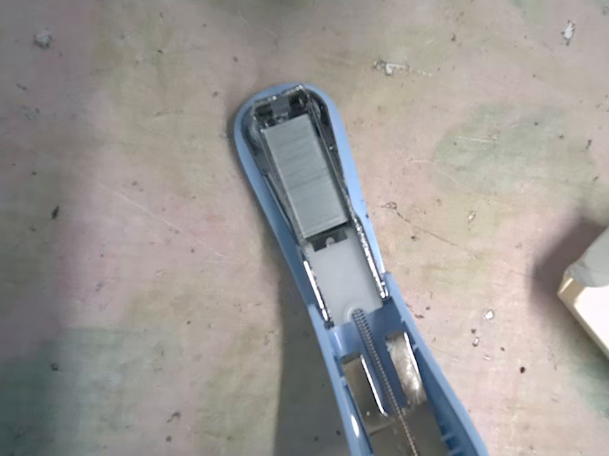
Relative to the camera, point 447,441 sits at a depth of 10.5 centimetres.
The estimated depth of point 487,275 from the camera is 12.4 centimetres.
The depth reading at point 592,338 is 11.7 centimetres.
